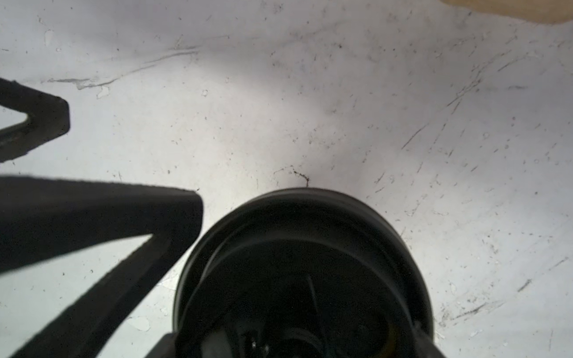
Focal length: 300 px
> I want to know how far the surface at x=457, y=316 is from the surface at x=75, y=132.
Approx. 29.9 cm.
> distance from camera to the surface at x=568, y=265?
Approx. 19.1 cm.
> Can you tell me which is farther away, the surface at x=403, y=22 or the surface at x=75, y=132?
The surface at x=75, y=132.
